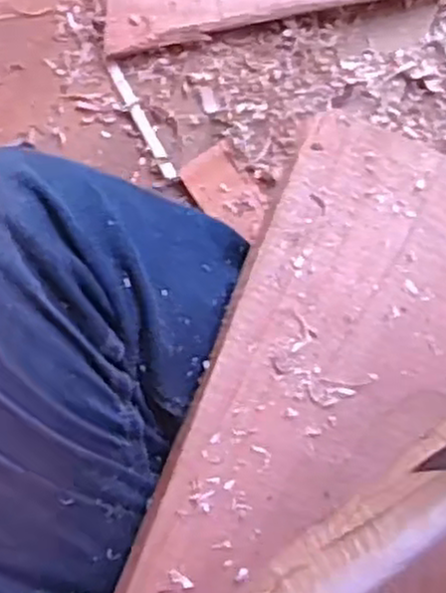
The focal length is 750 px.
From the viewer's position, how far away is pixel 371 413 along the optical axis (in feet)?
1.45

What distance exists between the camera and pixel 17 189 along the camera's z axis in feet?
1.25

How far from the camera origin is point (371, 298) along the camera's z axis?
0.45 meters

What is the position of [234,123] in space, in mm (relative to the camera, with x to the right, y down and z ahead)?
(9, -144, 615)

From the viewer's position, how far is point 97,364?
0.40 metres

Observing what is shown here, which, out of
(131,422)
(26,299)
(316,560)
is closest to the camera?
(316,560)

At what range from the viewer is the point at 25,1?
0.59 m

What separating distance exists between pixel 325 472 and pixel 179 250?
14.9 cm

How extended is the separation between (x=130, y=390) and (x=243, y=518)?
0.09 meters

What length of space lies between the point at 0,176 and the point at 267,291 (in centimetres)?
16.2

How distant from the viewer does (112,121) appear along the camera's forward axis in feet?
2.00

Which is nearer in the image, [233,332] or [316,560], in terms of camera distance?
[316,560]

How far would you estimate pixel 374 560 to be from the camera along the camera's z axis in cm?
30.4

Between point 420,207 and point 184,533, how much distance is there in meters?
0.23

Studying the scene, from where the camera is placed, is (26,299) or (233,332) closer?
(26,299)

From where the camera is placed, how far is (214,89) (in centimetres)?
61.1

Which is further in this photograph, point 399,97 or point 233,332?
point 399,97

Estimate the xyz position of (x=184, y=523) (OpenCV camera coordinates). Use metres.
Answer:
(-0.021, 0.119, 0.412)

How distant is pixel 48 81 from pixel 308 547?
435 mm

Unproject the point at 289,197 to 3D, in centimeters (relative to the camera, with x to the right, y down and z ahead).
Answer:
(3.9, -5.9, 44.6)

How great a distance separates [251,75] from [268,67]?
0.02 m

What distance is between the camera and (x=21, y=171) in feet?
1.26

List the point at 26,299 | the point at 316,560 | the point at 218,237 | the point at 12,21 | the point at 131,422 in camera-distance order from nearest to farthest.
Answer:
the point at 316,560, the point at 26,299, the point at 131,422, the point at 218,237, the point at 12,21
